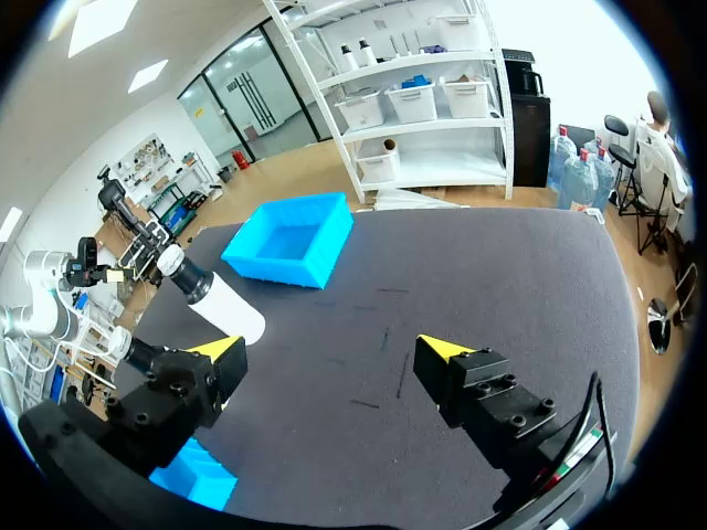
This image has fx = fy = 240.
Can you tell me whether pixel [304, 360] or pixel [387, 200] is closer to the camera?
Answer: pixel [304, 360]
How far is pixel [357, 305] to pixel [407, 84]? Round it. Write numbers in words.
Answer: one hundred forty-eight centimetres
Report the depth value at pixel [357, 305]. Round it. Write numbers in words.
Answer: thirty-four centimetres
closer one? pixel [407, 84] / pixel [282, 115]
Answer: pixel [407, 84]
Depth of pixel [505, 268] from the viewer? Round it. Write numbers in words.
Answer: twenty-eight centimetres
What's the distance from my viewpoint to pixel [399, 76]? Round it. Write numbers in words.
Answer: one hundred twenty-six centimetres
